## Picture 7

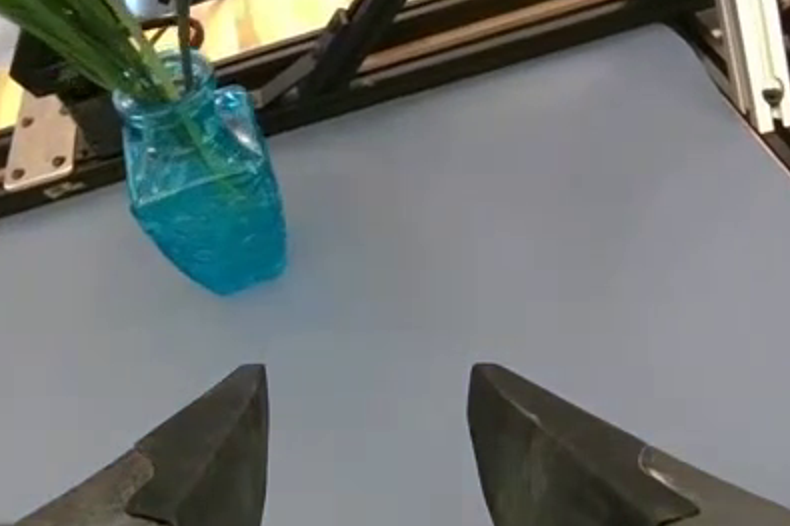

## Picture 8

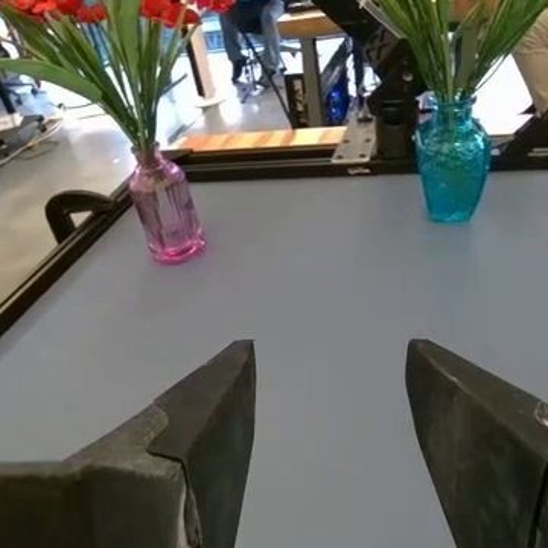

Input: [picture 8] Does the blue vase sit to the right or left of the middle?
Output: right
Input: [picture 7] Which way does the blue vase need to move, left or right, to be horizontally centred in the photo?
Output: right
